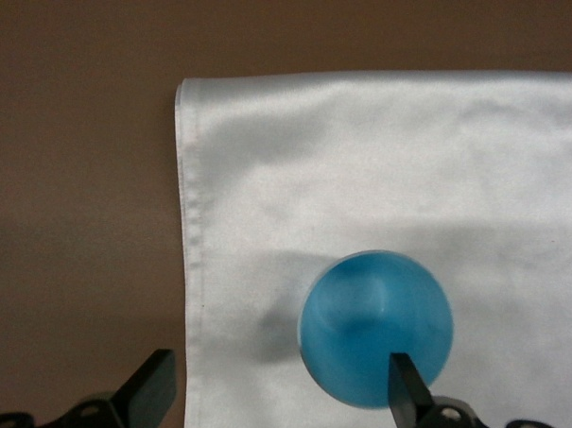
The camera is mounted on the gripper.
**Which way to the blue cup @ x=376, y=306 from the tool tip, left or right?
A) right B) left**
A) right

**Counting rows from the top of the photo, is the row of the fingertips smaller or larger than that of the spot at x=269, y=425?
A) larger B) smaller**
B) smaller

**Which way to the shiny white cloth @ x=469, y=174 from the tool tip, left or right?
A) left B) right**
B) right

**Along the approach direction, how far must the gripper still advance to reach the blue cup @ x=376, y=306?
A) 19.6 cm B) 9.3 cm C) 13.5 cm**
B) 9.3 cm

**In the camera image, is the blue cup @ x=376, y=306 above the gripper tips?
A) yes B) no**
A) yes

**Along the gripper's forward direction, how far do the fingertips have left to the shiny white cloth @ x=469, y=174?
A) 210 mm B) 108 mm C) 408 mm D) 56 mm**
B) 108 mm

